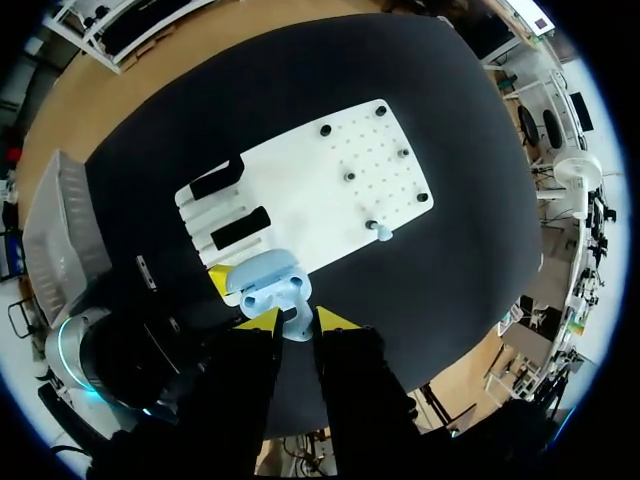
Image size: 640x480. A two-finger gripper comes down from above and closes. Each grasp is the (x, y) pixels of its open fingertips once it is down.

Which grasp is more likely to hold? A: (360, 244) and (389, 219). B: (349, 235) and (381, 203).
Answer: A

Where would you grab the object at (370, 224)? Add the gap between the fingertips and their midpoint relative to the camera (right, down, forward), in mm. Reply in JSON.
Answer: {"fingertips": [[362, 239], [385, 220]], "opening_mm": 37, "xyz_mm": [78, -5, 235]}

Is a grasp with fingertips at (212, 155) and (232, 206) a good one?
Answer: Yes

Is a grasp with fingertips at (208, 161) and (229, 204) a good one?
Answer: Yes

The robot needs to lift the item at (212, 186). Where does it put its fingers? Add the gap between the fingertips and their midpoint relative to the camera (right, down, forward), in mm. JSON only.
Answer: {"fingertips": [[214, 164], [229, 197]], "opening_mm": 43, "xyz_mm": [-95, -59, 219]}

